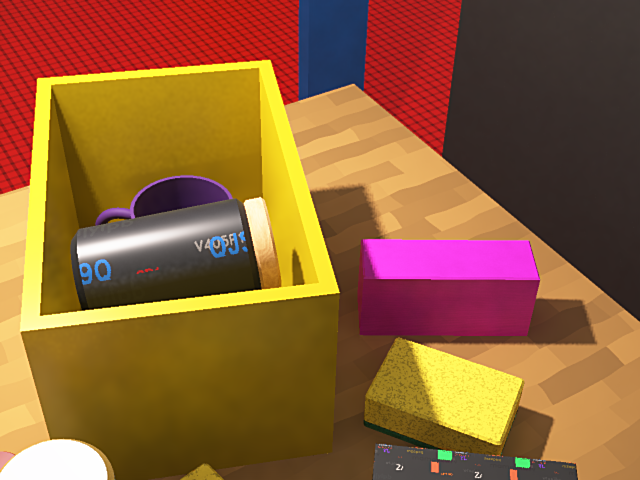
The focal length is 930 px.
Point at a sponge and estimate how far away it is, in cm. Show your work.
Position in the image: (442, 401)
Edge pixels: (373, 380), (511, 426)
Size in the image = √((511 - 373)² + (426 - 380)²) = 145 px
Real size ≈ 10.9 cm
Distance from the camera = focal length × real size / size in the image = 930 × 10.9 / 145 = 69.9 cm
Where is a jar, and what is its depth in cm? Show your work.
Position in the image: (176, 255)
Edge pixels: (72, 265), (274, 241)
Size in the image = √((274 - 72)² + (265 - 241)²) = 203 px
Real size ≈ 14.0 cm
Distance from the camera = focal length × real size / size in the image = 930 × 14.0 / 203 = 64.1 cm
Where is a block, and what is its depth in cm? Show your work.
Position in the image: (446, 287)
Edge pixels: (358, 287), (537, 288)
Size in the image = √((537 - 358)² + (288 - 287)²) = 179 px
Real size ≈ 14.8 cm
Distance from the camera = focal length × real size / size in the image = 930 × 14.8 / 179 = 76.9 cm
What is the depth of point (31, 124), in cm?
260.2
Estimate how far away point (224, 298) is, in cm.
59.4
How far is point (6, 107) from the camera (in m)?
2.665
